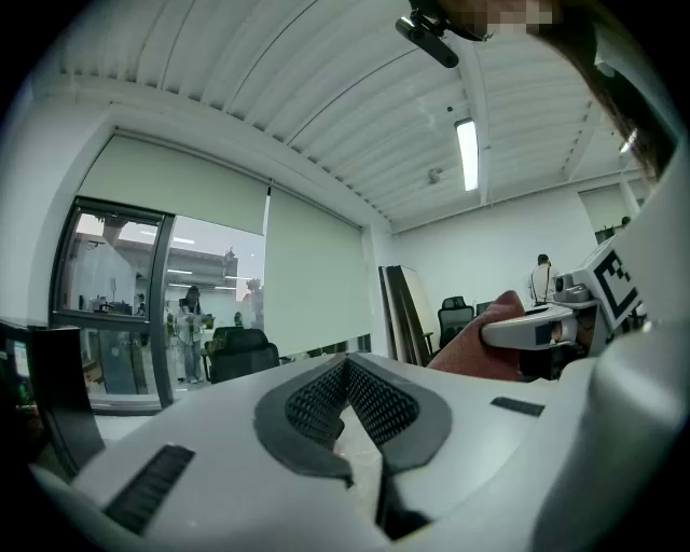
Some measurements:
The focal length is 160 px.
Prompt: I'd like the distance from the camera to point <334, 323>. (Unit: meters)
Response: 2.01

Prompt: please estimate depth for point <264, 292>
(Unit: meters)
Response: 1.43

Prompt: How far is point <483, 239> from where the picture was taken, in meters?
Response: 2.62

